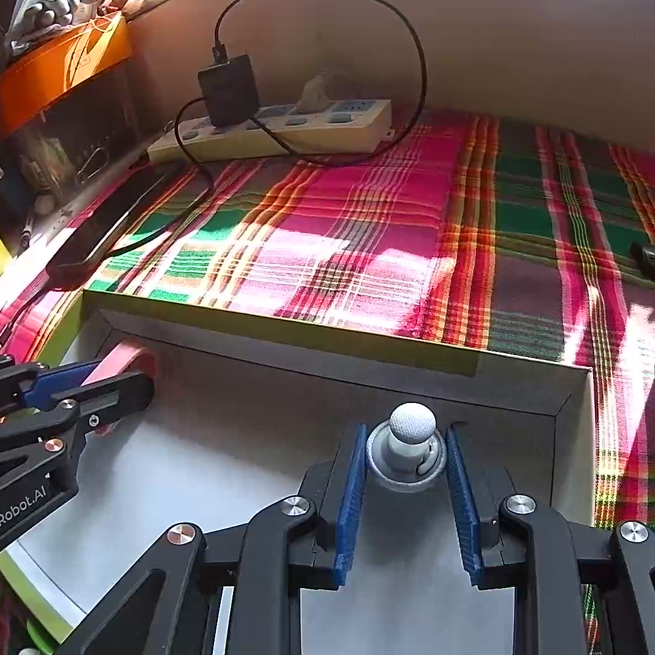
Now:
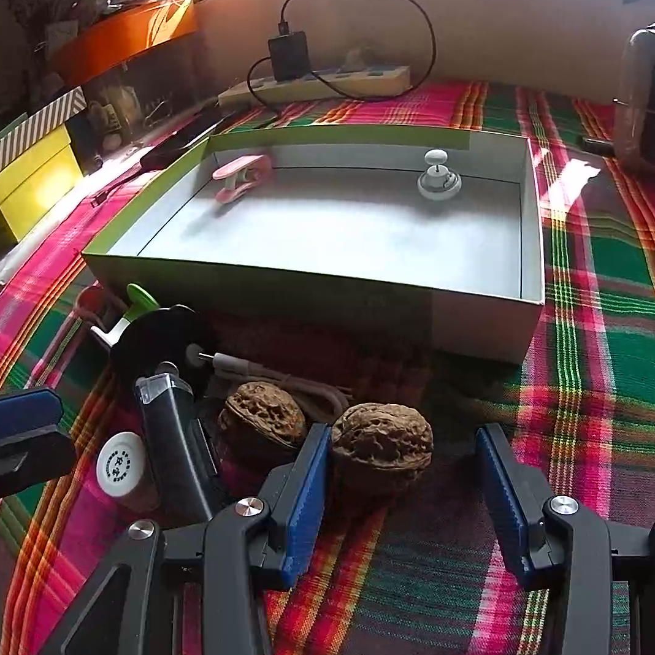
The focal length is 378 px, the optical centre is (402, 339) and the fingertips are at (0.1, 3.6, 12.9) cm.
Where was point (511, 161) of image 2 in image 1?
[545, 392]
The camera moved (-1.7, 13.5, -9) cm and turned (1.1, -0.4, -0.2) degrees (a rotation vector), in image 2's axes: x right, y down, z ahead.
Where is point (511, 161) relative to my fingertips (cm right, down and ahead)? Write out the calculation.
Same point in image 1: (545, 392)
Lens distortion: too large to triangulate
Depth ~ 21.5 cm
Right of the camera ~ 7.0 cm
Down from the camera ~ -11.3 cm
Offset = (right, down, depth) - fingertips = (7.0, -11.3, 21.5) - (0.1, 3.6, 12.9) = (6.9, -14.9, 8.6) cm
Between the fingers? no
